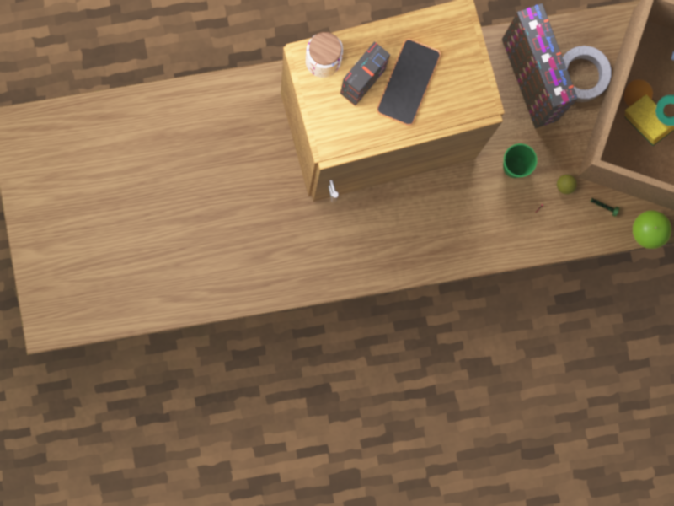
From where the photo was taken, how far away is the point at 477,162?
16.219ft

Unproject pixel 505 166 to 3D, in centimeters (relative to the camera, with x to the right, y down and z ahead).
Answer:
(35.1, -17.9, 483.5)

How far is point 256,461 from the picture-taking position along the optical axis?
18.032 ft

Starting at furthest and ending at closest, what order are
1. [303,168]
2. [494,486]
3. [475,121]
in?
[494,486], [303,168], [475,121]

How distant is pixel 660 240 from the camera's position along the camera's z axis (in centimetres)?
487.7

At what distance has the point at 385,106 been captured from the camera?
14.335 feet

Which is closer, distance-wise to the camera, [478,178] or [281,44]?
[478,178]

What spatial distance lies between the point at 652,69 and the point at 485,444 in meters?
1.057

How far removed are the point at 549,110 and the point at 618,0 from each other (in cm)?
101.0

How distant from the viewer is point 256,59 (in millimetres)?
5580

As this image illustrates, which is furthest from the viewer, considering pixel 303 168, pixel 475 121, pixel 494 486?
pixel 494 486

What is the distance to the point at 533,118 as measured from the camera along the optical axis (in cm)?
492.0

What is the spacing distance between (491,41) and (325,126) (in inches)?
28.50

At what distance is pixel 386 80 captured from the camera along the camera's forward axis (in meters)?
4.382

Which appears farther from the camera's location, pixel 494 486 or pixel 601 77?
pixel 494 486

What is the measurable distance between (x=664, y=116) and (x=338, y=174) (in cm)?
75.2

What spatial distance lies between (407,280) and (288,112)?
43.8 centimetres

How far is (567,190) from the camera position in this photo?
16.100 ft

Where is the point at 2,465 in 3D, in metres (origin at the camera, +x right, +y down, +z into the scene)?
(-0.785, 0.500, 5.475)

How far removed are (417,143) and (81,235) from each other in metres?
0.884

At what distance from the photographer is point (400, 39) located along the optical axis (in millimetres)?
4390

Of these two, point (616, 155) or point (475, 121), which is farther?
point (616, 155)

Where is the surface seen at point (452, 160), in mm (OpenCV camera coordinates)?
(239, -192, 4842)
